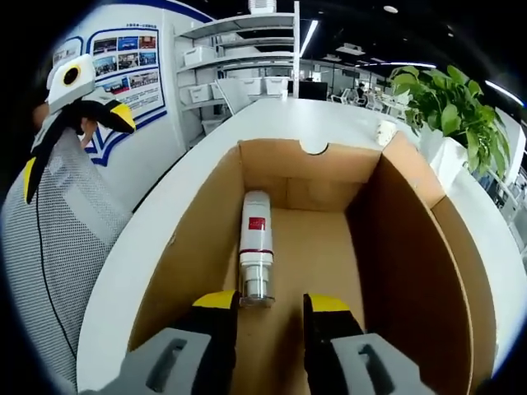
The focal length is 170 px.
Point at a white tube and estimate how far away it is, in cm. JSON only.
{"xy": [257, 236], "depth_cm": 14.2}
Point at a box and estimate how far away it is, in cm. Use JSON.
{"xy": [370, 234], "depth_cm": 15.9}
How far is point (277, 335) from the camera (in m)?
0.113
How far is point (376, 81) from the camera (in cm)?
366.6
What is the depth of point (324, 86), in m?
1.946
